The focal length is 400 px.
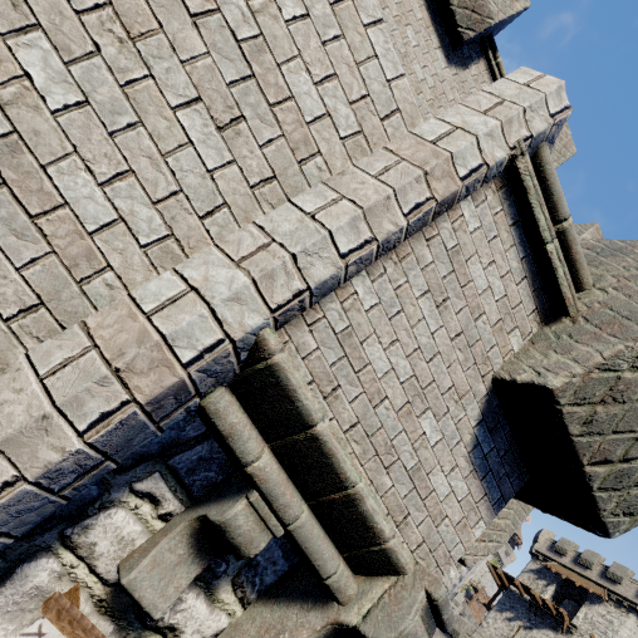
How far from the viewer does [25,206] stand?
6.29 feet

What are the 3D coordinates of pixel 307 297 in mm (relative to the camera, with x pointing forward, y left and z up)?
(2073, 68, 107)

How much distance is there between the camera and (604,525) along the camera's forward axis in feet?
9.29

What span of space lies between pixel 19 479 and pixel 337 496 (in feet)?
5.10

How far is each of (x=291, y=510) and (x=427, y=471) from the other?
977mm

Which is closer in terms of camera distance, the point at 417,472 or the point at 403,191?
the point at 403,191

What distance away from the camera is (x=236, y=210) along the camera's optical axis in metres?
2.43

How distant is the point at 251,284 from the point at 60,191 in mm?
1097

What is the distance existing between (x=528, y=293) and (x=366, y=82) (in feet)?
6.14

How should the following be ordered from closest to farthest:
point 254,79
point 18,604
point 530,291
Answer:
point 18,604 → point 254,79 → point 530,291

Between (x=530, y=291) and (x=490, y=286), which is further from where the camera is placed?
(x=530, y=291)

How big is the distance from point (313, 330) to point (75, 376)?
3.77 ft

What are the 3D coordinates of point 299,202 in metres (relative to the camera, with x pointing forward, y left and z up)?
(2.23, 0.11, 0.62)

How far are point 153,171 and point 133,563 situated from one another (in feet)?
7.05

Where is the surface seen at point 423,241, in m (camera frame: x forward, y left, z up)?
(2.54, -0.63, 0.46)

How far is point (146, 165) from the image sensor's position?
2189 millimetres

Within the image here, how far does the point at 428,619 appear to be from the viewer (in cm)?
239

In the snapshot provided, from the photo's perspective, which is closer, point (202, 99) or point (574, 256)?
point (202, 99)

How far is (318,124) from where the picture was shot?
270cm

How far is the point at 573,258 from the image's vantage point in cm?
325

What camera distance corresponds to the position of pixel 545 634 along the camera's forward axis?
37.9m

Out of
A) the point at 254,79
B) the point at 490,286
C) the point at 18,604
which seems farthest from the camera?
the point at 490,286

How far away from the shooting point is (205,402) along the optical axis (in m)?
1.96
